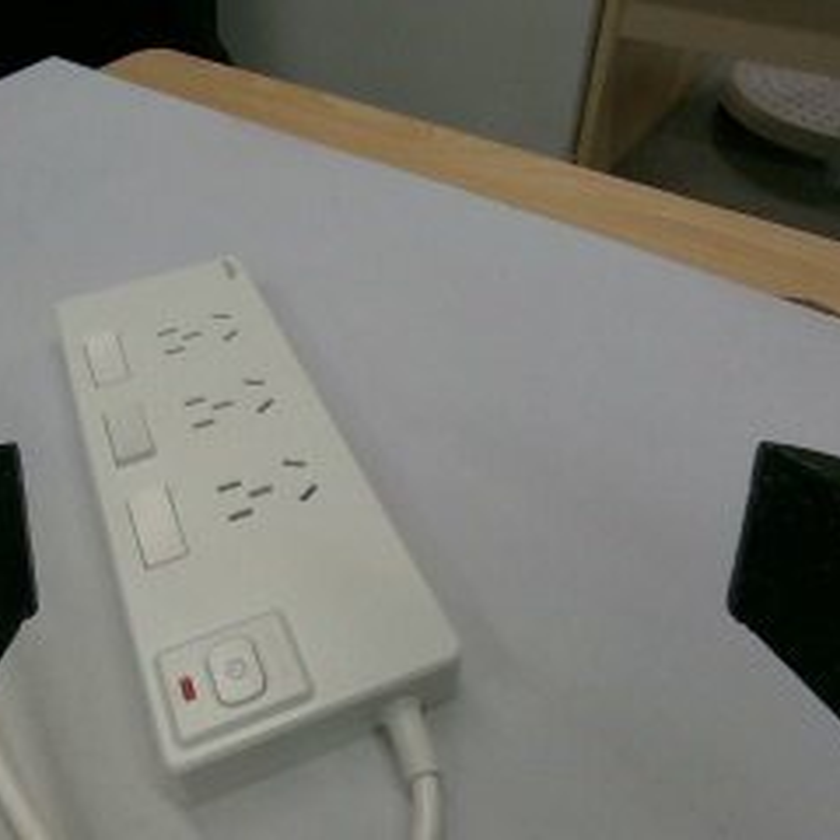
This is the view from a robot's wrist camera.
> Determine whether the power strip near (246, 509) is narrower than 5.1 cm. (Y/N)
N
